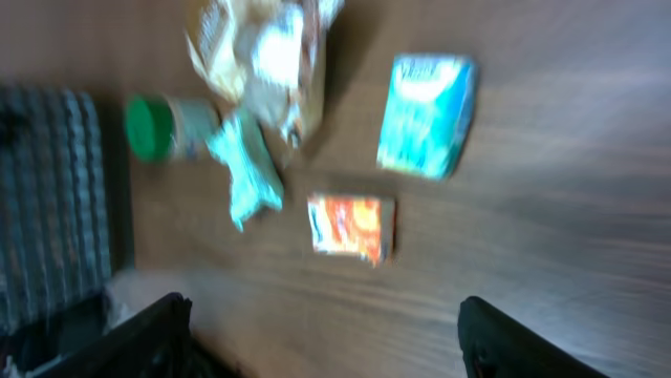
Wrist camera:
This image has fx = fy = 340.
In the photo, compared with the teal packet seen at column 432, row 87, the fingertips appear lower.
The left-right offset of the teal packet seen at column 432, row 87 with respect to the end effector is 0.062 meters to the right.
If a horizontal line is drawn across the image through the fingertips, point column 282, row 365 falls below it.
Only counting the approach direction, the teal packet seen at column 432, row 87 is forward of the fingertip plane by 0.149 meters.
